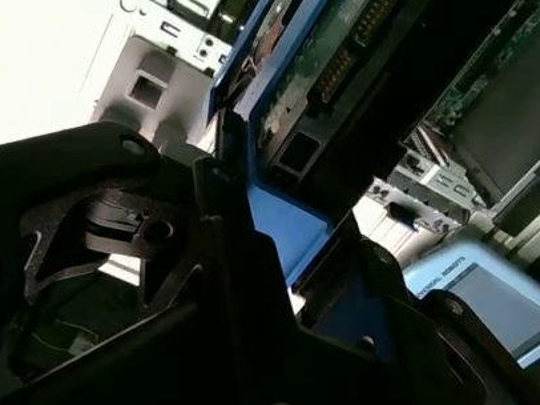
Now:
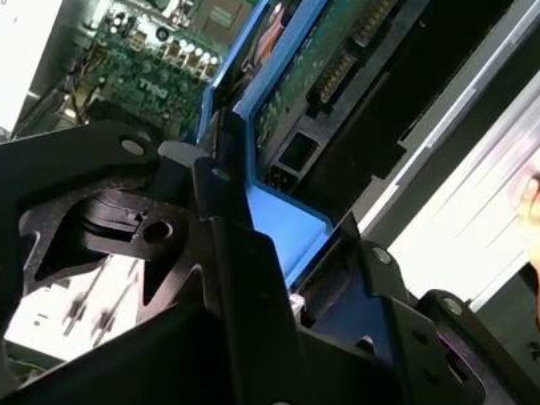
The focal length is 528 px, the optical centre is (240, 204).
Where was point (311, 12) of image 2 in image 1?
moved
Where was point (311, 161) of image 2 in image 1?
moved
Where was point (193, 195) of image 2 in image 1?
on the gripper
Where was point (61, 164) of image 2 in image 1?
on the gripper
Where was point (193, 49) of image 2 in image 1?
out of view
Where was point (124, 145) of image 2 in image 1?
on the gripper
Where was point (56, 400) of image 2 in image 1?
on the gripper
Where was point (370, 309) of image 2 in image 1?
on the gripper
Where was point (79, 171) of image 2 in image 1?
on the gripper
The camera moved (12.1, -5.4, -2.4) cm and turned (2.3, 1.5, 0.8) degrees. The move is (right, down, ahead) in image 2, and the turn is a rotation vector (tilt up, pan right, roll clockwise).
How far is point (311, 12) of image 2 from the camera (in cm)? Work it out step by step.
Same point in image 1: it moved, so can't triangulate
Estimated depth ~ 14.1 cm
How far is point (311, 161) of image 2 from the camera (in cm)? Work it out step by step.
Same point in image 1: it moved, so can't triangulate
Estimated depth ~ 13.5 cm
